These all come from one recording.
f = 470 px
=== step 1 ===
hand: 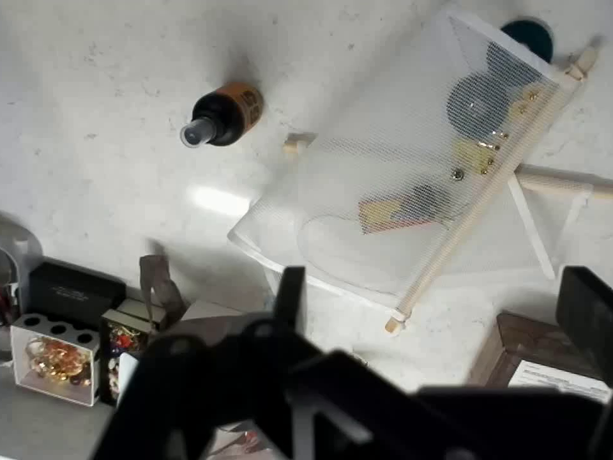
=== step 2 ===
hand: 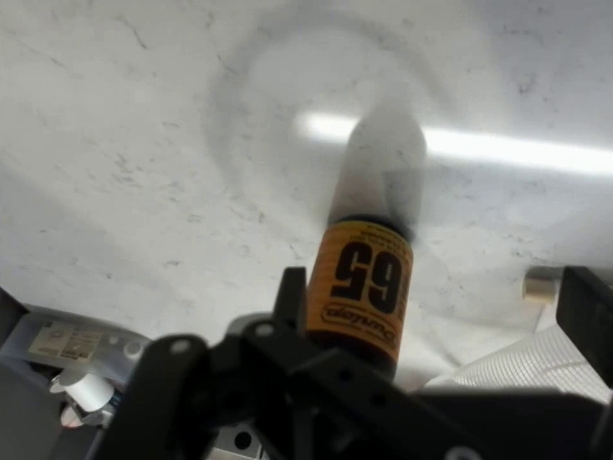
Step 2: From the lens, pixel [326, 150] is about 0.21 metres away.
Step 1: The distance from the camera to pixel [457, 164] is 0.46 metres.
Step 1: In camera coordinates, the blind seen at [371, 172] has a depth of 0.49 metres.
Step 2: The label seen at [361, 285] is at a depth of 0.21 metres.
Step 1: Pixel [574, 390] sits 0.49 metres from the camera.
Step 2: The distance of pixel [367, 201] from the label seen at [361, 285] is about 0.04 metres.
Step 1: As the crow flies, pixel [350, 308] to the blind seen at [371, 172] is 0.19 metres.
